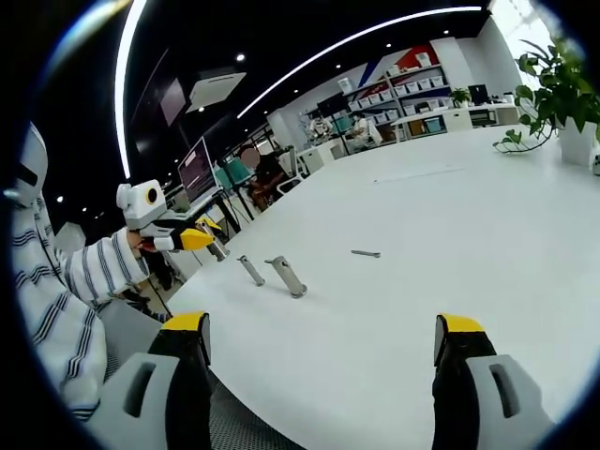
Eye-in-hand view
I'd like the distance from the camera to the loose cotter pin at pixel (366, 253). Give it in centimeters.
29.3 cm
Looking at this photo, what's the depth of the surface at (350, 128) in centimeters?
385.2 cm
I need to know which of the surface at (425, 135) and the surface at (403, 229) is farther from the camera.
the surface at (425, 135)
